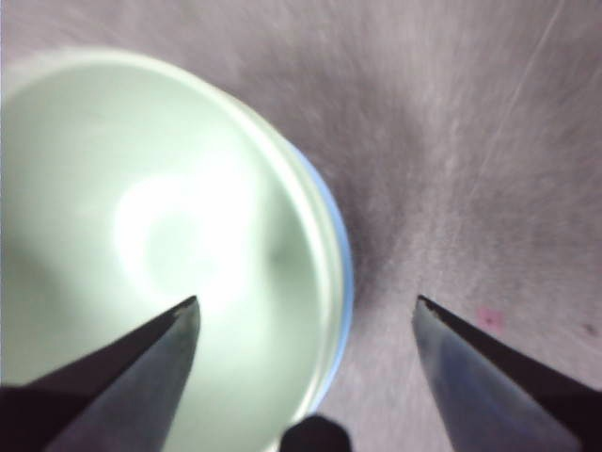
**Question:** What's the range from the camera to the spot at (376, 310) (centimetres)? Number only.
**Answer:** 19.3

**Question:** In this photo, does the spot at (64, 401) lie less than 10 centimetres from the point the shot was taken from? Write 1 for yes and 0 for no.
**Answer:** 1

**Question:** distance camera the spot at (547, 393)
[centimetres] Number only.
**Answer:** 7.8

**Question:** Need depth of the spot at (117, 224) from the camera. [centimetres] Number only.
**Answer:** 20.2

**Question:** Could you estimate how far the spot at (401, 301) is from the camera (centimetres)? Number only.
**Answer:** 19.0

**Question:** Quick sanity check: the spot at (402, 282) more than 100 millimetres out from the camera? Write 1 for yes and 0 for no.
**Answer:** 1

